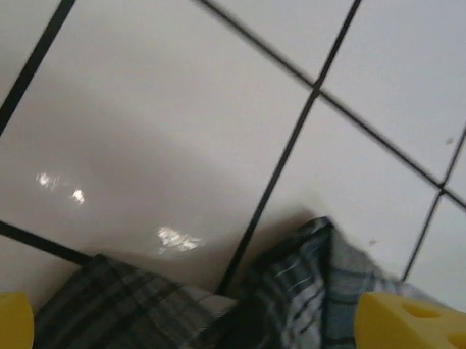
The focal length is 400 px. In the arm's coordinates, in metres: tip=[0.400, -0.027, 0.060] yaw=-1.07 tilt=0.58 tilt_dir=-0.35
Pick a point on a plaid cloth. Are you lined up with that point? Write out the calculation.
Plaid cloth: at (125, 337)
Going straight down, the gripper lands at: (124, 251)
Error right in the image ≈ -0.008 m
Error up in the image ≈ -0.019 m
Image right, in the arm's axes = (cos(yaw), sin(yaw)) = (cos(-1.07), sin(-1.07)) = (0.480, -0.877)
Image up, in the arm's axes = (-sin(yaw), cos(yaw)) = (0.877, 0.480)
Move = error right × image right + error up × image up = -0.008 × (0.480, -0.877) + (-0.019) × (0.877, 0.480) = (-0.021, -0.002) m
New position = tip + move = (0.400, -0.027) + (-0.021, -0.002) = (0.379, -0.029) m
Length of the move = √((-0.021)² + (-0.002)²) = 0.021 m
Lined up (within 0.02 m)? 0.021 ≥ 0.02, so no
